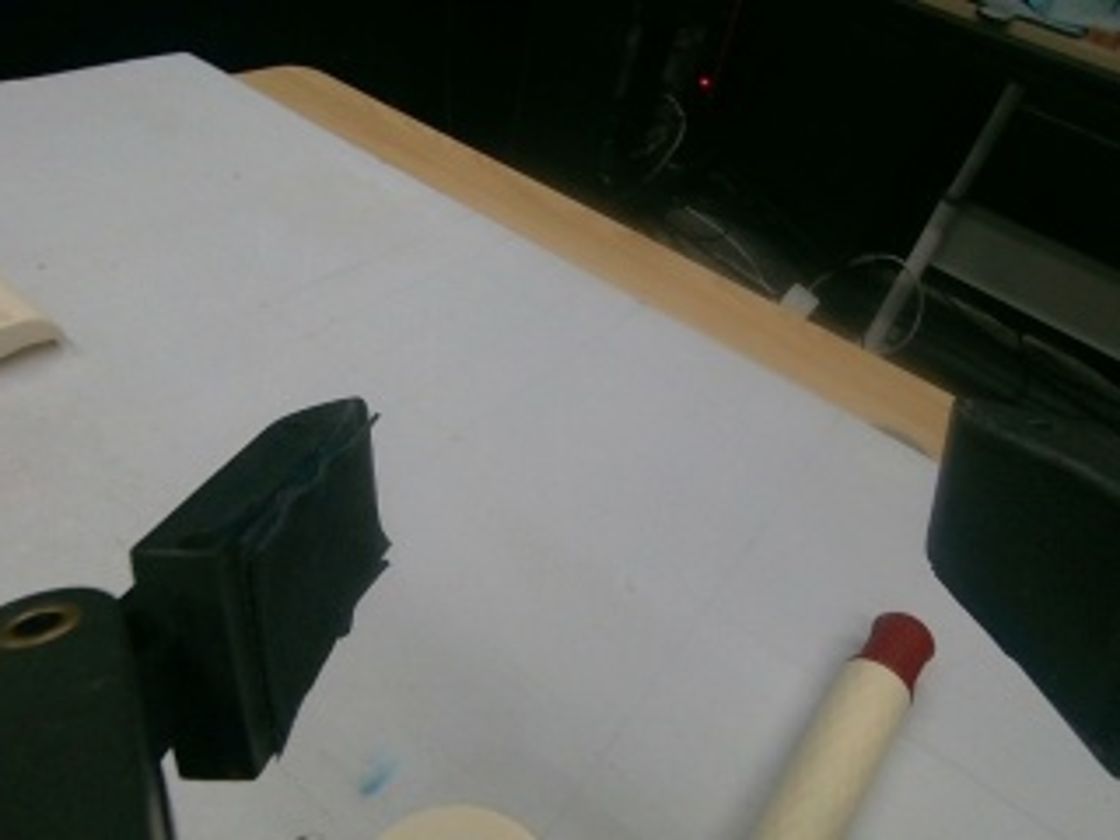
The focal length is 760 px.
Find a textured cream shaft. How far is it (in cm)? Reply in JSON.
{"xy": [848, 733], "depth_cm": 22.8}
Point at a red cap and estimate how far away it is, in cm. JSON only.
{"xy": [901, 642], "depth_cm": 25.2}
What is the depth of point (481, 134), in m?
1.666
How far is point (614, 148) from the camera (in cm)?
178.4
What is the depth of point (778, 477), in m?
0.336
